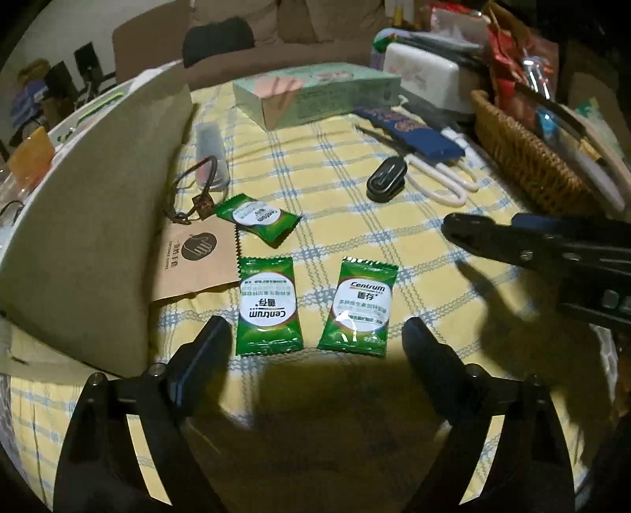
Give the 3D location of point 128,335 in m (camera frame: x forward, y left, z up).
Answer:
(0.090, 0.093, -0.040)

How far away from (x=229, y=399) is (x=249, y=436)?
0.020 meters

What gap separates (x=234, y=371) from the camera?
10.1 cm

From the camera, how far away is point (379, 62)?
15.27 inches

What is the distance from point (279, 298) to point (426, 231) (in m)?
0.107

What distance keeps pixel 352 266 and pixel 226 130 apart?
0.718ft

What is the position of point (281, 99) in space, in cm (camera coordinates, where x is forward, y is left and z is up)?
(21.4, 3.4, 16.0)

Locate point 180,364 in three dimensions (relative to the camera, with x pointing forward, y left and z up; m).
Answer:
(0.072, 0.048, -0.039)

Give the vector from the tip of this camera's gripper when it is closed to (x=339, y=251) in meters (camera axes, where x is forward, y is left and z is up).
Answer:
(0.013, -0.015, 0.036)

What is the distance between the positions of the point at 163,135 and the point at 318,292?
20.2cm

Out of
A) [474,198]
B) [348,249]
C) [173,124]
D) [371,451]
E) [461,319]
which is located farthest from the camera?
[173,124]

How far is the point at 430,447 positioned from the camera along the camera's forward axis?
0.076 meters

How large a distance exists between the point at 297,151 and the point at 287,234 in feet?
0.334

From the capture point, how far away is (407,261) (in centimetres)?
14.0

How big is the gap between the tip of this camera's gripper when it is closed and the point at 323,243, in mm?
45

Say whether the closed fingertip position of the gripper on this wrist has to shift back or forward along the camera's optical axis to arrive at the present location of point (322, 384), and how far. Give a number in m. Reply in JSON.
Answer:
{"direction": "back", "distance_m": 0.032}

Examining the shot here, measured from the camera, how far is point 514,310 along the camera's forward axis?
0.114 m

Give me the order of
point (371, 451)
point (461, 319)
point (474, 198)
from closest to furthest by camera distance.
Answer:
point (371, 451)
point (461, 319)
point (474, 198)

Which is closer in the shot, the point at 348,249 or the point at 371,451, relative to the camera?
the point at 371,451

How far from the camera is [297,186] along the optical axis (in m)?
0.181

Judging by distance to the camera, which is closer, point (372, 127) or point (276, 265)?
point (276, 265)

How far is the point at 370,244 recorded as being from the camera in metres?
0.147

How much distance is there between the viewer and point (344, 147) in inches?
8.44

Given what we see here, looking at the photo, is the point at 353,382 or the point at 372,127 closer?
the point at 353,382

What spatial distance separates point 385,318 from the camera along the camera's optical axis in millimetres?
115

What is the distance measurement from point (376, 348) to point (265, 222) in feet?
0.326

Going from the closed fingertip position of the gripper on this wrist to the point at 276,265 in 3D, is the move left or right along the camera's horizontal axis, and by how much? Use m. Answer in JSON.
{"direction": "left", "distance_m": 0.021}
